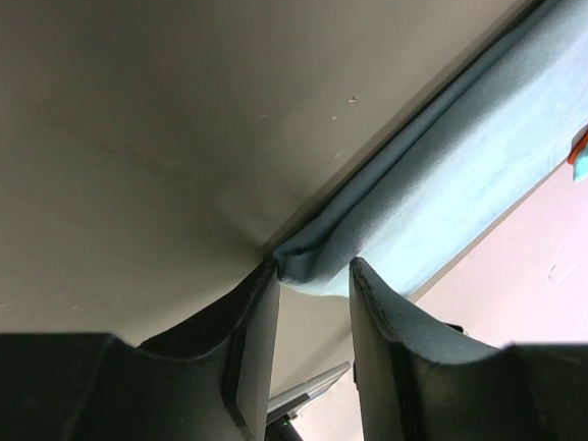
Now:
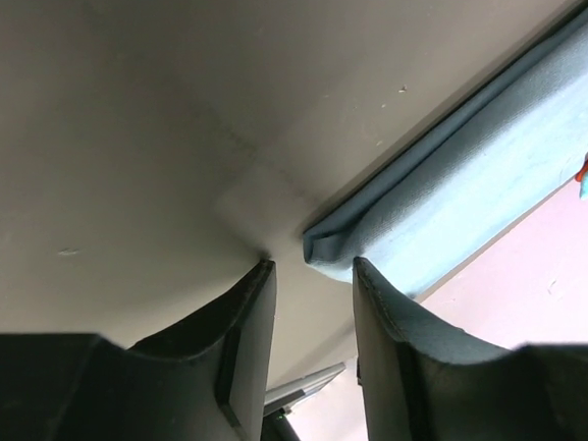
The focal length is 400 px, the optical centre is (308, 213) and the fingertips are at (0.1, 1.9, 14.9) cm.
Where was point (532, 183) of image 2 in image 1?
[517, 175]
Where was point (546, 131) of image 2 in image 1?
[521, 125]
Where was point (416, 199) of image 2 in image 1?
[385, 208]
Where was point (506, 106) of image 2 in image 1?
[471, 106]
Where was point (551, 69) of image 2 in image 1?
[515, 64]
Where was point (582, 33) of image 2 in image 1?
[544, 24]
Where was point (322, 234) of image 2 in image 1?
[294, 251]
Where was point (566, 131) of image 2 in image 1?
[544, 122]
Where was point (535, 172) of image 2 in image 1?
[517, 165]
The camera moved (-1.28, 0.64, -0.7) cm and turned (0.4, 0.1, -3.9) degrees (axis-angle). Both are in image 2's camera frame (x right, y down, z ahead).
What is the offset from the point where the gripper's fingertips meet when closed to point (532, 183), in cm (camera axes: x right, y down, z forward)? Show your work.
In image 1: (517, 175)
Lens distortion: small
Corrected for the turn = (517, 175) rotated by (-0.4, -0.1, 3.9) degrees = (518, 192)
Shift in x = 518 − 532 = -14 px
Pixels from centre = 518 − 308 = 210 px
Depth = (focal length × move right − pixels from centre × move ahead) / shift = (400 × (-1.28) − 210 × (-0.7)) / (-14) = (-512 − (-147)) / (-14) = -365 / (-14) = 26.1 cm
Right of the camera ≈ 14.8 cm
Down from the camera ≈ -2.0 cm
Offset = (right, down, depth) − fingertips = (14.8, -2.0, 26.1) − (0.1, 1.9, 14.9) = (14.7, -3.9, 11.2) cm
Is that point where the fingertips would close? no
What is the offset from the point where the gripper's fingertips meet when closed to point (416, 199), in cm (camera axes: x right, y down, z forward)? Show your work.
In image 1: (385, 208)
Lens distortion: small
Corrected for the turn = (385, 208) rotated by (-0.4, -0.1, 3.9) degrees = (384, 216)
Shift in x = 384 − 416 = -32 px
Pixels from centre = 384 − 308 = 76 px
Depth = (focal length × move right − pixels from centre × move ahead) / shift = (400 × (-1.28) − 76 × (-0.7)) / (-32) = (-512 − (-53.2)) / (-32) = -458.8 / (-32) = 14.3 cm
Right of the camera = (x − centre x) × depth / focal length = (416 − 308) × 14.3 / 400 = 3.9 cm
Down from the camera = (y − centre y) × depth / focal length = (199 − 213) × 14.3 / 400 = -0.5 cm
Offset = (right, down, depth) − fingertips = (3.9, -0.5, 14.3) − (0.1, 1.9, 14.9) = (3.8, -2.4, -0.6) cm
Is that point where the fingertips would close? no
